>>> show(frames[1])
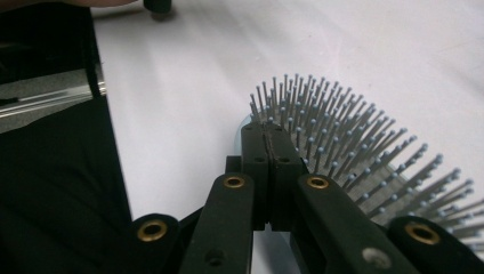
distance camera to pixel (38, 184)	175 mm
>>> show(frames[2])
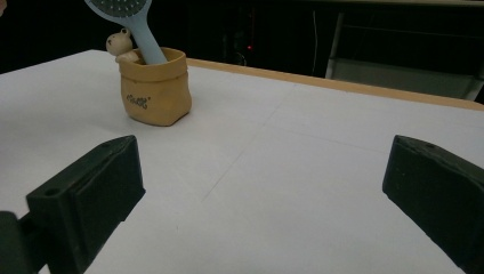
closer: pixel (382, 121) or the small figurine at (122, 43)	the small figurine at (122, 43)
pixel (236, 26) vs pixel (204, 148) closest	pixel (204, 148)
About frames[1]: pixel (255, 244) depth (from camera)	113 mm
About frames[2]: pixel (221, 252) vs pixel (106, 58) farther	pixel (106, 58)
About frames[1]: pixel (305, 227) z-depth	70 mm
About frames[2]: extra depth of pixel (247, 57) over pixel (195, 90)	1601 mm
